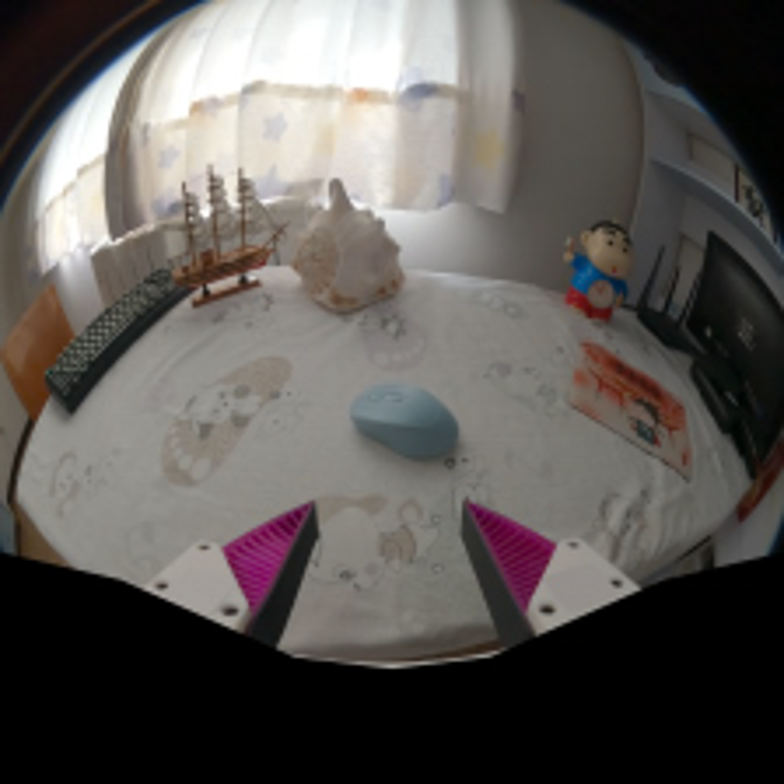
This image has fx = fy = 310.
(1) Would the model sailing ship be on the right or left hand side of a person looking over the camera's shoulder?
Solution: left
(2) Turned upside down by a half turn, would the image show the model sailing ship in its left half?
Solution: no
